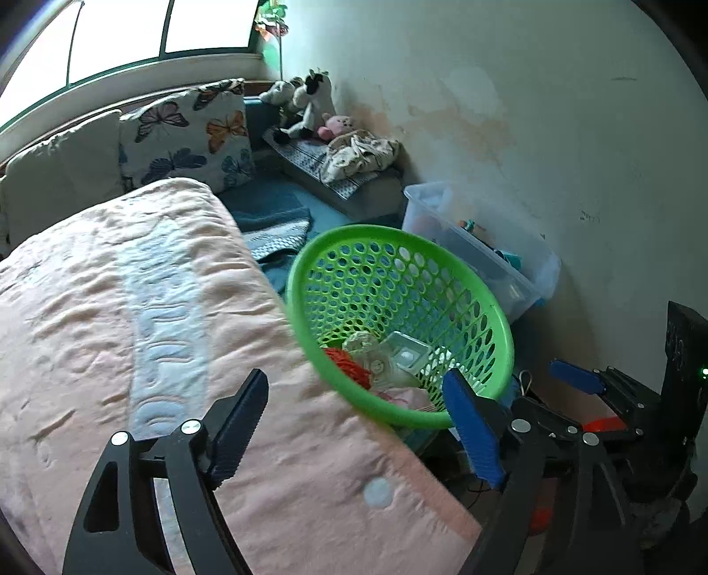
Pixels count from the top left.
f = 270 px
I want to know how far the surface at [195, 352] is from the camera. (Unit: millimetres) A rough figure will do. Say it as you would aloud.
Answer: one hundred ninety-seven millimetres
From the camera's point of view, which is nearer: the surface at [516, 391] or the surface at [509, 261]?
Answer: the surface at [516, 391]
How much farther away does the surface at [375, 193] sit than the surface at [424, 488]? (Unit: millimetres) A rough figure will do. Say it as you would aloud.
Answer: seven hundred forty-one millimetres
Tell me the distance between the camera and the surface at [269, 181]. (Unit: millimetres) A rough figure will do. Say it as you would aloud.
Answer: one thousand seventy-three millimetres
